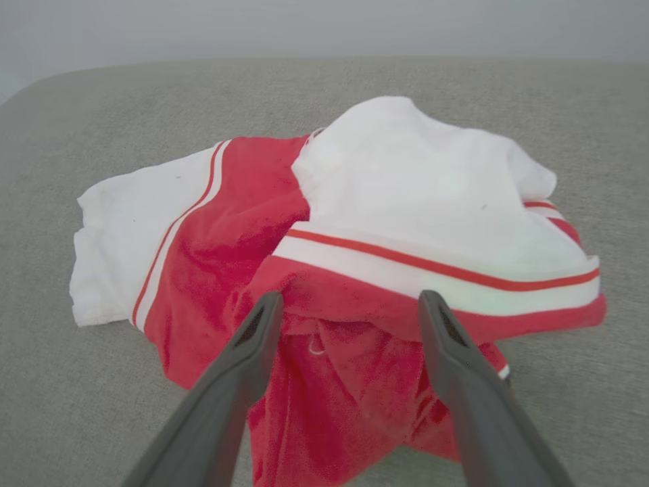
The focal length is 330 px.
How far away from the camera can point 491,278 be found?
4.49 inches

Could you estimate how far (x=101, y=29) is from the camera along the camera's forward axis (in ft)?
1.899

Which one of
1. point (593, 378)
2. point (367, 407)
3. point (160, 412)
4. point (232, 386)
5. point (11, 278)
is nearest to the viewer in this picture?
point (232, 386)

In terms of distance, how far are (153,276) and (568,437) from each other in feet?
0.776

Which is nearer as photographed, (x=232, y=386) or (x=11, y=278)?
(x=232, y=386)

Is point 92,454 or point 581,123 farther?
point 581,123

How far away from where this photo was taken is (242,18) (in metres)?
0.478

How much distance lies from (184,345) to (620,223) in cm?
25.2

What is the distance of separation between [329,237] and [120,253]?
0.576ft

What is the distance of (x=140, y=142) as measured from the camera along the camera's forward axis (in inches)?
12.43

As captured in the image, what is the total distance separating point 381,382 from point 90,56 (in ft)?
2.685

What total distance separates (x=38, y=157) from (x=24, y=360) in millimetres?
224

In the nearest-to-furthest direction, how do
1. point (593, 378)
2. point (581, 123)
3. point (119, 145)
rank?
point (593, 378) → point (581, 123) → point (119, 145)

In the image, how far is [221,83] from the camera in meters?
0.345

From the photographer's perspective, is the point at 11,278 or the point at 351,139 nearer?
the point at 351,139

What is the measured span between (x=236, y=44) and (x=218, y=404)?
0.576 meters

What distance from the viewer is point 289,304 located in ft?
0.430

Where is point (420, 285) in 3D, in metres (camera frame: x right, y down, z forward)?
(0.034, 0.015, 0.118)

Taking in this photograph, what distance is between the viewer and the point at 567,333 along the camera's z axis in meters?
0.159

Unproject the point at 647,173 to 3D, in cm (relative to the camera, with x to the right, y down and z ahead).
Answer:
(20.0, -4.3, 19.1)

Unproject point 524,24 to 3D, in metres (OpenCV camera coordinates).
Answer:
(0.236, -0.259, 0.375)

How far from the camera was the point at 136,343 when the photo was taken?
0.708ft

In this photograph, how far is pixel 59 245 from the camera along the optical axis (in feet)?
0.897
